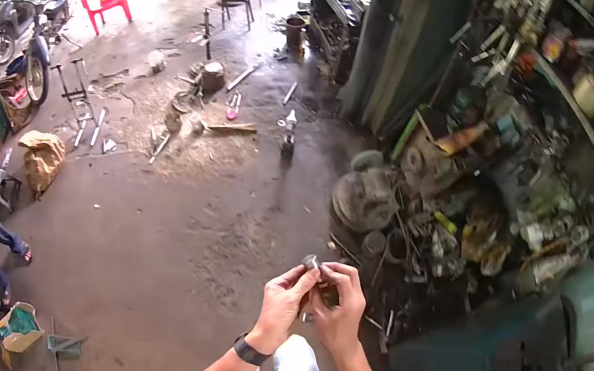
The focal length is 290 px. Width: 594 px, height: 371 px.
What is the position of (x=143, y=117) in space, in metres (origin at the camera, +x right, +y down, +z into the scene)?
(-1.086, -0.489, 1.795)

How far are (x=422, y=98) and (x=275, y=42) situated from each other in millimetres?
1389

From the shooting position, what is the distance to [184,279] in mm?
1329

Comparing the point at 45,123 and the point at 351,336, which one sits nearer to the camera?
the point at 351,336

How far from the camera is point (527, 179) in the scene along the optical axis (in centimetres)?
110.3

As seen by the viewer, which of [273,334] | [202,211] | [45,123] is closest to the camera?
[273,334]

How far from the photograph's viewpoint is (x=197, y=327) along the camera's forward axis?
3.980 ft

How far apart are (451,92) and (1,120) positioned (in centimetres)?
346.7

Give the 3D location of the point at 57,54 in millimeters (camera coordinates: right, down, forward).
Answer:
(-2539, -1433, 2038)

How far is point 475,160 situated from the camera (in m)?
1.269

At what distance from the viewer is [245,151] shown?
5.642 ft

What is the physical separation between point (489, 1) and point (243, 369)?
4.638ft

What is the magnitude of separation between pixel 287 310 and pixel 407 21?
1377mm

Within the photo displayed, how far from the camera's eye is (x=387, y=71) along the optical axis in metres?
1.468

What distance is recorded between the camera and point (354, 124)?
192.8cm

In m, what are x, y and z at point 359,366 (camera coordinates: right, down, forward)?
(0.104, 0.273, 0.366)

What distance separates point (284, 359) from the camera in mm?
785

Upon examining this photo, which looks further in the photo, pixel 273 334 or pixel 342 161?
pixel 342 161

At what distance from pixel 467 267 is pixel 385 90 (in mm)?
1094

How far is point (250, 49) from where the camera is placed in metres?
2.233

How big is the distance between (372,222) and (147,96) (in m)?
1.809

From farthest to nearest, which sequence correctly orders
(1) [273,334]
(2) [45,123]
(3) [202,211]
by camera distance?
(2) [45,123] → (3) [202,211] → (1) [273,334]
